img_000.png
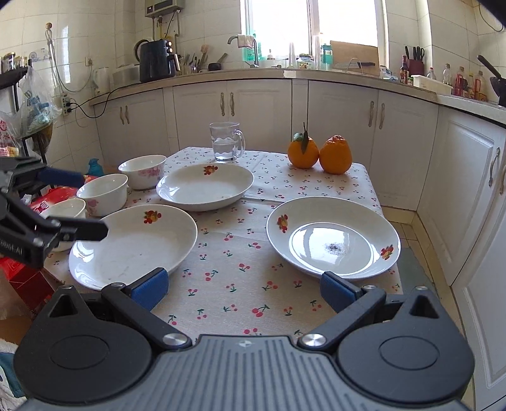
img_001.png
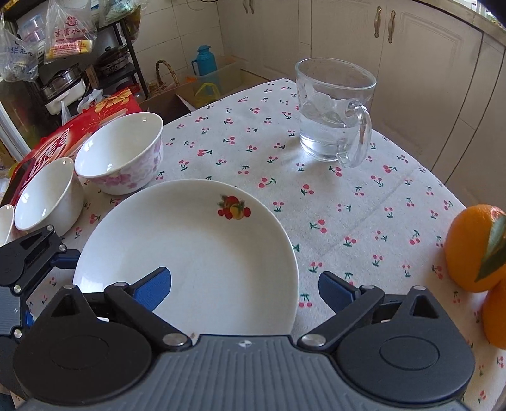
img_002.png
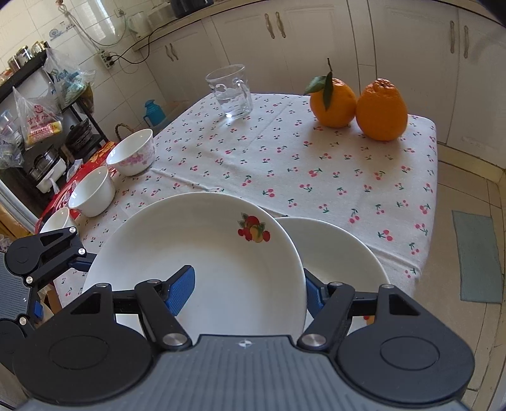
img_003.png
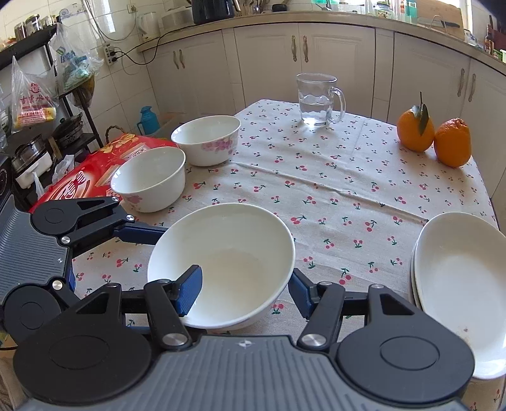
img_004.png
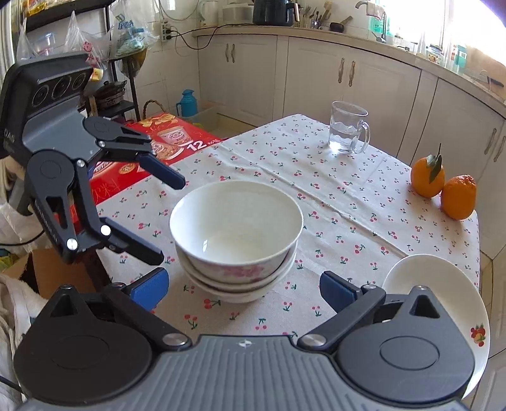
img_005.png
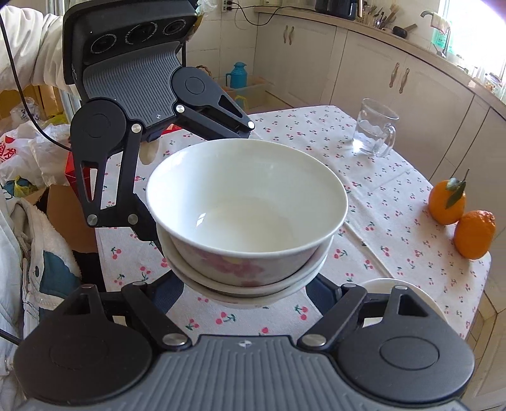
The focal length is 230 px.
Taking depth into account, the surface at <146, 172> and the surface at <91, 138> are 21.5 centimeters apart.
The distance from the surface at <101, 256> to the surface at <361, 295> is 26.1 centimeters.
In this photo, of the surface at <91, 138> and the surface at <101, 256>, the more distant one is the surface at <101, 256>.
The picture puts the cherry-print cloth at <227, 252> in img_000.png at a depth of 30.3 centimeters.
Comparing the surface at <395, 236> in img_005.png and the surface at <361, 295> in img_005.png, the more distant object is the surface at <395, 236> in img_005.png.
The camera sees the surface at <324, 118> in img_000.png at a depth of 113.3 centimeters.
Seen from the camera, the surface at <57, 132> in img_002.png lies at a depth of 93.6 centimeters.
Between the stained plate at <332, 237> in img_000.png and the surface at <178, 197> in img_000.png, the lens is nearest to the stained plate at <332, 237> in img_000.png.
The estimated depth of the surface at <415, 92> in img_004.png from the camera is 75.1 centimeters.
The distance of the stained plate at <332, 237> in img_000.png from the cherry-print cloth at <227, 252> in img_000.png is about 14.5 centimeters.
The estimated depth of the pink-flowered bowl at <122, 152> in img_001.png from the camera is 26.5 centimeters.
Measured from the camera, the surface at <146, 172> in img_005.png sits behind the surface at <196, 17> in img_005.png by 21.9 centimeters.
